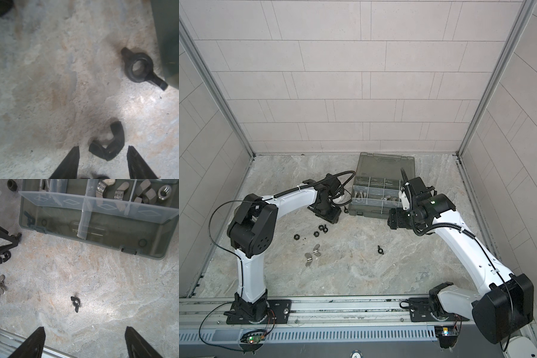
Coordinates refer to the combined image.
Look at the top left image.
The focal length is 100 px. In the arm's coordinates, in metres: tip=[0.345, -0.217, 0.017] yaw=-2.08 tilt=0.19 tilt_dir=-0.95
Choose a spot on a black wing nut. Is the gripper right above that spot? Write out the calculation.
Black wing nut: pixel (115, 144)
Going straight down, the gripper lands at: (102, 149)
Gap right in the image ≈ 0.012 m
Gap up in the image ≈ 0.005 m
Image right, in the arm's axes = (cos(yaw), sin(yaw)) = (cos(-2.08), sin(-2.08)) = (-0.487, -0.873)
Image up, in the arm's axes = (-sin(yaw), cos(yaw)) = (0.873, -0.487)
Move = gap right * image right + gap up * image up = 0.012 * (-0.487, -0.873) + 0.005 * (0.873, -0.487) = (-0.001, -0.013) m
New position = tip + move = (0.345, -0.217) + (-0.001, -0.013) = (0.344, -0.230) m
Length of the move = sqrt((-0.001)^2 + (-0.013)^2) = 0.013 m
Lined up (within 0.02 m)? 0.013 < 0.02, so yes
